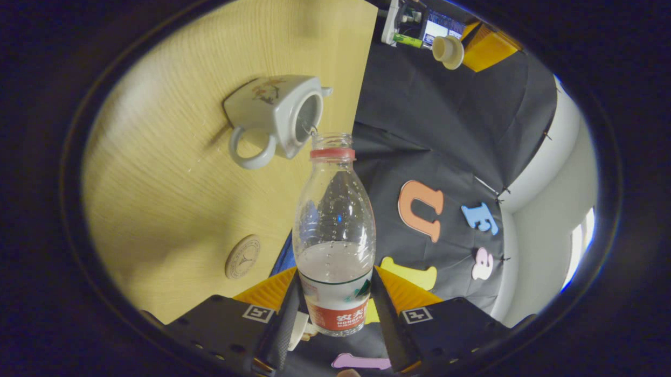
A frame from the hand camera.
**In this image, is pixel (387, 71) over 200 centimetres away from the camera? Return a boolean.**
false

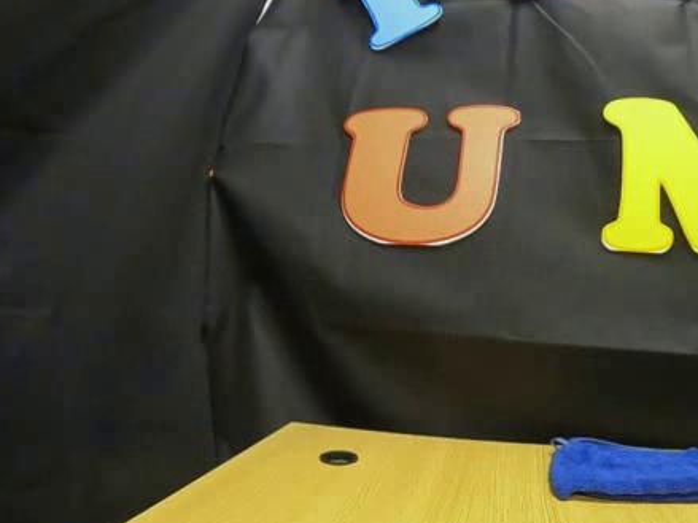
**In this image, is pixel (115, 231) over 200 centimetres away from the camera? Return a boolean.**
false

